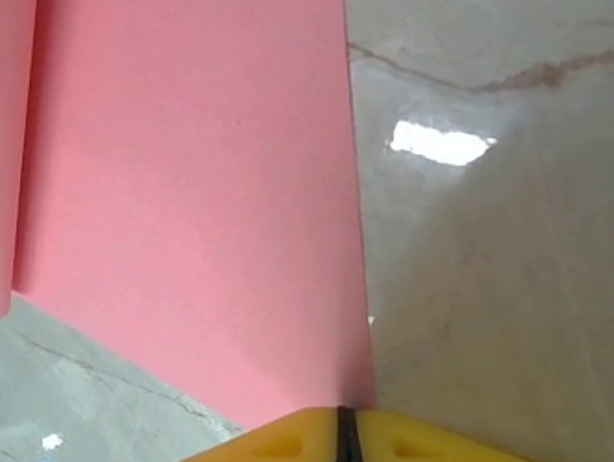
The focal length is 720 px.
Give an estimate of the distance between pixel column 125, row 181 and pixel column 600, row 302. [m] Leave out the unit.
0.066
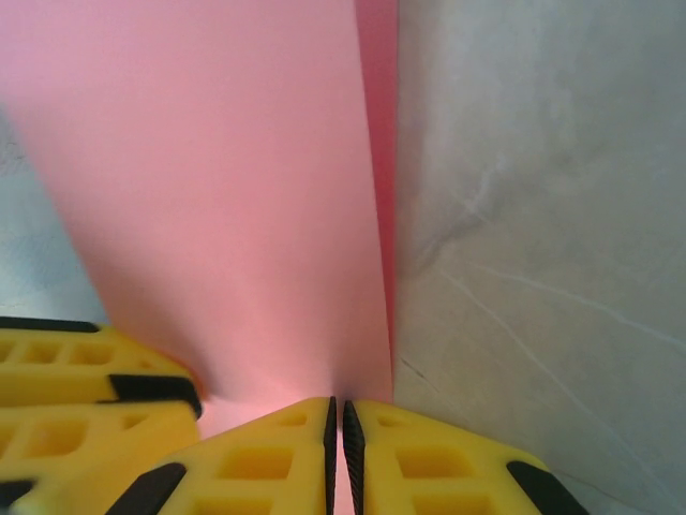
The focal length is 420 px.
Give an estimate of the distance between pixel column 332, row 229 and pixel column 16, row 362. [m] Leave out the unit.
0.092
